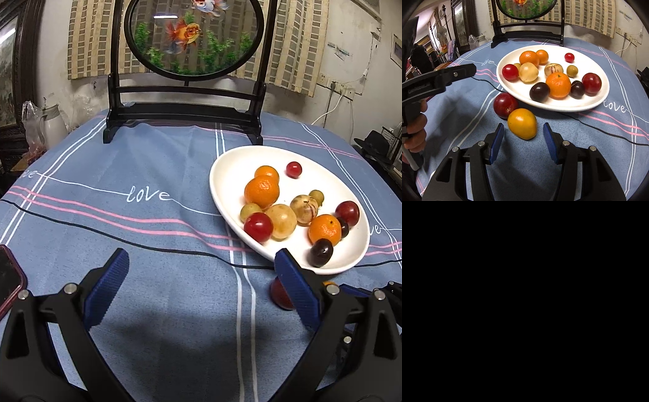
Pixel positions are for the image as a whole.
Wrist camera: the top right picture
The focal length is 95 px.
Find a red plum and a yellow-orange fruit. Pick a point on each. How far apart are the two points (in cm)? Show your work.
Red plum: at (504, 105), depth ≈ 12.9 cm
Yellow-orange fruit: at (522, 123), depth ≈ 10.6 cm
Offset in the image plane ≈ 3.2 cm
Depth offset = 12.9 - 10.6 = 2.3 cm
Straight-line distance = √(offset in the image plane² + depth offset²) = √(3.2² + 2.3²) = 3.9 cm
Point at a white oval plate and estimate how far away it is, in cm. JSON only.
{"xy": [556, 107], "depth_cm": 10.9}
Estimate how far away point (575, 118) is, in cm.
13.3
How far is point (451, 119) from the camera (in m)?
0.149
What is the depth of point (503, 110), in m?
0.129
